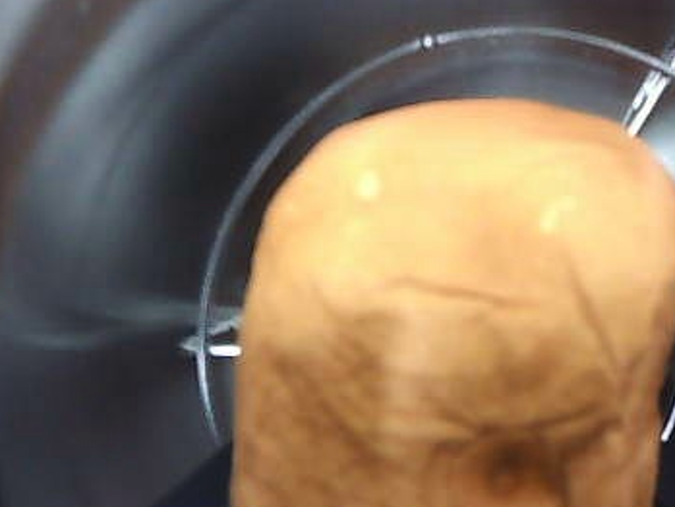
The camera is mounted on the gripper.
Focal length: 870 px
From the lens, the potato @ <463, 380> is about 7 centimetres away.
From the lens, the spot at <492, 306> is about 7 centimetres away.
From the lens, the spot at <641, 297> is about 7 centimetres away.
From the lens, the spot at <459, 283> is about 7 centimetres away.
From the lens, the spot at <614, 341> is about 7 centimetres away.
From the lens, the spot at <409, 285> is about 7 centimetres away.
